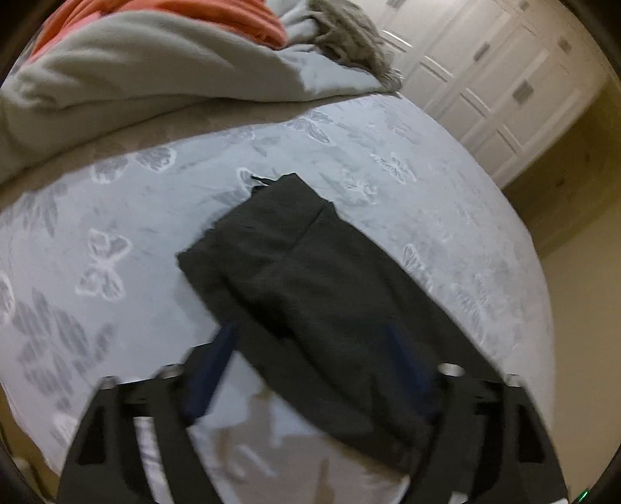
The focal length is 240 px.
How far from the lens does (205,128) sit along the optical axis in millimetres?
272

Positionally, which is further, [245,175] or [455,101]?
[455,101]

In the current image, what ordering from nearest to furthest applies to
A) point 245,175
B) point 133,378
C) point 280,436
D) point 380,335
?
point 133,378
point 280,436
point 380,335
point 245,175

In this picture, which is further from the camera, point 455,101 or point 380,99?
point 455,101

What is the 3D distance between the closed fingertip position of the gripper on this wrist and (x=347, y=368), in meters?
0.076

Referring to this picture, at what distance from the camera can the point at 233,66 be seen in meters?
0.238

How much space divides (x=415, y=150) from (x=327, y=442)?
26.49 inches

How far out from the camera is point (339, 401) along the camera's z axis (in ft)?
0.547

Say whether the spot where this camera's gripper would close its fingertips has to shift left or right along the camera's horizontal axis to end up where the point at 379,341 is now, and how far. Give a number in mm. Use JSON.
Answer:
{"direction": "right", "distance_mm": 60}

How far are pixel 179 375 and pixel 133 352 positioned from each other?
0.105 m

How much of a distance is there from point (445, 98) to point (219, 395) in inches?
83.99

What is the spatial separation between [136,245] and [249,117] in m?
0.273

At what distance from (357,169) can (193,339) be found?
0.338m

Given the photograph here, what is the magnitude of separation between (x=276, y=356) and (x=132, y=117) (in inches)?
13.22

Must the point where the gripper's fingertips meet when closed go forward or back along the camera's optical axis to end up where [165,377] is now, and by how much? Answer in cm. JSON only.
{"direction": "back", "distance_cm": 6.6}

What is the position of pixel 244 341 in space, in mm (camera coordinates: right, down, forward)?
(-50, 60, 165)

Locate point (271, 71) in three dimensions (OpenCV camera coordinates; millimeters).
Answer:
(-65, -298, 290)

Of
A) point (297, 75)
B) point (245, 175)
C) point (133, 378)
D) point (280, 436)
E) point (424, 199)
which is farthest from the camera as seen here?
point (424, 199)

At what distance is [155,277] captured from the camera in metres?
0.161

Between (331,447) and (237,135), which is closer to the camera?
(331,447)

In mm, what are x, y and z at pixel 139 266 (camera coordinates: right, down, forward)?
(-141, 5, 159)

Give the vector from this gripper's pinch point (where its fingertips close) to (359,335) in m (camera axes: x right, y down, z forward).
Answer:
(0.041, 0.030, 0.066)

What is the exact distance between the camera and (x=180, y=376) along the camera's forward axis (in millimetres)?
66

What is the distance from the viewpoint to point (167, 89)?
0.670 feet

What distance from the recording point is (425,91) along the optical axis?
4.590ft

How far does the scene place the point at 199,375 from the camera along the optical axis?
0.226ft

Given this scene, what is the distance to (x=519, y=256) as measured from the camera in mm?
627
